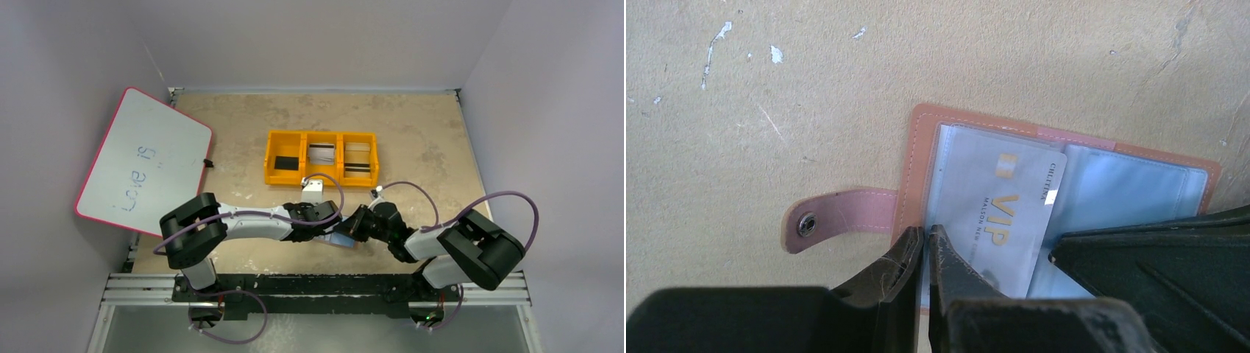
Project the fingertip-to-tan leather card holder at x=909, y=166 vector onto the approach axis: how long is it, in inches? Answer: About 0.9 in
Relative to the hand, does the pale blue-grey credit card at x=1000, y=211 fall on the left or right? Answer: Right
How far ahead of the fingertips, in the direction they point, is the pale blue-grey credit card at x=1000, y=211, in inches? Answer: About 0.3 in
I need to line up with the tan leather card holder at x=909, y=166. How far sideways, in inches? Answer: 0.3 in to the left
